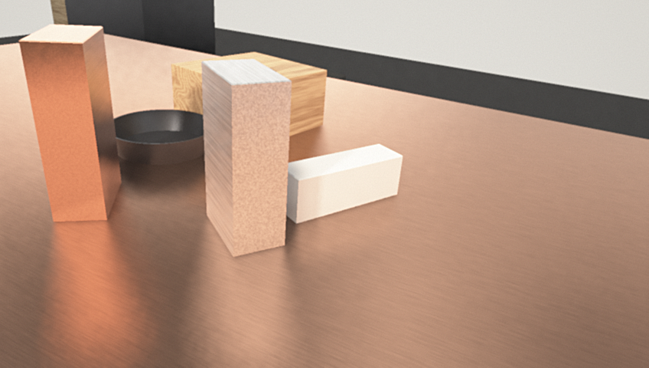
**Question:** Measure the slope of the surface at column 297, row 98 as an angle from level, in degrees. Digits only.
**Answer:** 90

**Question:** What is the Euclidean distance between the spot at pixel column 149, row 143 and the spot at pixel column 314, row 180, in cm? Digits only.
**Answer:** 19

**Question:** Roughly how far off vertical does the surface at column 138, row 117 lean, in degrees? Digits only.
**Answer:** 14

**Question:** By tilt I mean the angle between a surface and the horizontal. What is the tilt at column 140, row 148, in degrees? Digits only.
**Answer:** 76

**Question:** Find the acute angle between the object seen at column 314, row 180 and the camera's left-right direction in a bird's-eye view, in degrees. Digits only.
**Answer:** 36

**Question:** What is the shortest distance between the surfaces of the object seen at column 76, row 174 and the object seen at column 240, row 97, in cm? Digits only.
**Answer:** 8

